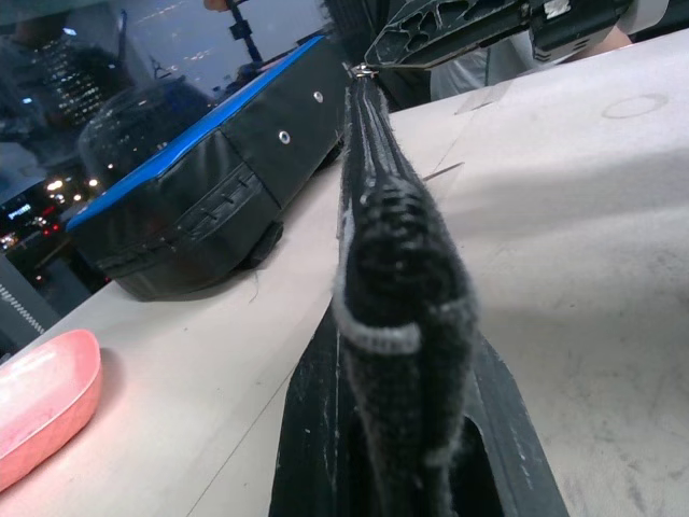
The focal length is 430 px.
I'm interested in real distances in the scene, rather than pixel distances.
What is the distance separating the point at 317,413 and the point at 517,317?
17.8 cm

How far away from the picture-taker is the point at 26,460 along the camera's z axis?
11.11 inches

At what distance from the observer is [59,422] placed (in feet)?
0.934

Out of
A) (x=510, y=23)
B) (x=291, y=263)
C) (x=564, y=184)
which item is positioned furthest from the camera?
(x=291, y=263)

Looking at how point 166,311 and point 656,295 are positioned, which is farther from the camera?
point 166,311

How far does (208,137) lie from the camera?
1.245ft

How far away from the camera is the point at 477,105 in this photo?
0.556 meters

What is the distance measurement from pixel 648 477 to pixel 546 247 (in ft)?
0.462

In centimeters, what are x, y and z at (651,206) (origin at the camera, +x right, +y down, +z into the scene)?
(17.4, -3.3, 24.0)

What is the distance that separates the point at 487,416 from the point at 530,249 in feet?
0.704

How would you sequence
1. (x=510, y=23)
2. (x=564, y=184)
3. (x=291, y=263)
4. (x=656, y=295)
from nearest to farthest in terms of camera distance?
(x=510, y=23) → (x=656, y=295) → (x=564, y=184) → (x=291, y=263)

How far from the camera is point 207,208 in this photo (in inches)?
14.64

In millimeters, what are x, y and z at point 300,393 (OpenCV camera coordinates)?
(-7, 20, 66)

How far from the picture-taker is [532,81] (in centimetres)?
53.9

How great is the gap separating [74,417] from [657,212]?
0.393 m

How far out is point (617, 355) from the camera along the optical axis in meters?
0.174

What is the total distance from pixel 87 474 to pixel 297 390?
0.282 m

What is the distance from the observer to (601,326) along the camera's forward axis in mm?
189

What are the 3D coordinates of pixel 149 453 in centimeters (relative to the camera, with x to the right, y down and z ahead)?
(-12.2, 11.8, 26.0)

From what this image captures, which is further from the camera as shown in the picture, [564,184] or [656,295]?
[564,184]

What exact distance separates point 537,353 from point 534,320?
0.021m

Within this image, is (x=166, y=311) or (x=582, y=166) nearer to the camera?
(x=582, y=166)

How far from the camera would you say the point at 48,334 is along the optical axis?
1.614 feet
